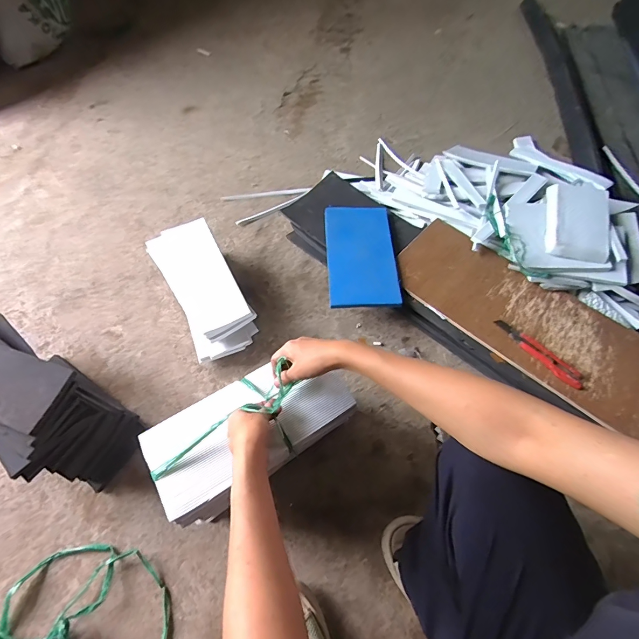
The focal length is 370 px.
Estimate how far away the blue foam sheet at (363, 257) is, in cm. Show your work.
Opposite edges: (363, 208), (363, 307)
Real span ~ 22.8 cm
Span in pixels = 307 - 208 = 99 px
Distance from the camera = focal length * real span / span in pixels = 370 * 22.8 / 99 = 85.2 cm
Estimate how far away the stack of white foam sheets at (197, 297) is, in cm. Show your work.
Opposite edges: (174, 227), (234, 354)
Real span ~ 30.7 cm
Span in pixels = sqrt((234 - 174)**2 + (354 - 227)**2) = 140 px
Distance from the camera = focal length * real span / span in pixels = 370 * 30.7 / 140 = 81.1 cm
